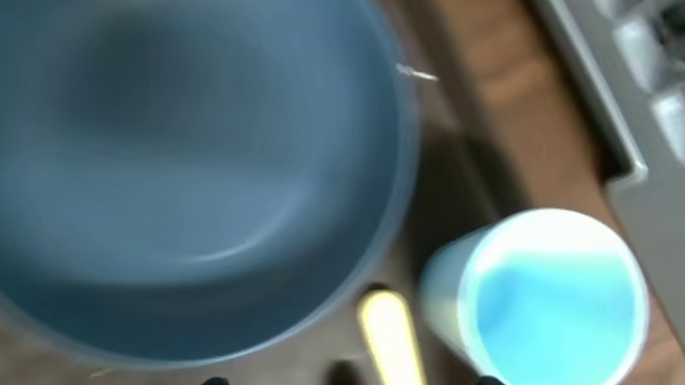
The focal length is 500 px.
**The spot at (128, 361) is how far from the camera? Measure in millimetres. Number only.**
196

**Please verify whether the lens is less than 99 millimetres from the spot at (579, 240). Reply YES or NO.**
NO

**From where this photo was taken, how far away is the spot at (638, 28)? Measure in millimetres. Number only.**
235

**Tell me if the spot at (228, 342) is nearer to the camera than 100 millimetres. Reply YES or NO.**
NO

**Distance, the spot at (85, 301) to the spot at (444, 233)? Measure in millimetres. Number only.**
181

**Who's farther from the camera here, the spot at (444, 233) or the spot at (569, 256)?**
spot at (444, 233)

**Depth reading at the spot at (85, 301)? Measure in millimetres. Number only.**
220

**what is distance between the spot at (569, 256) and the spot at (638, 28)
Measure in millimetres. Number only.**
112

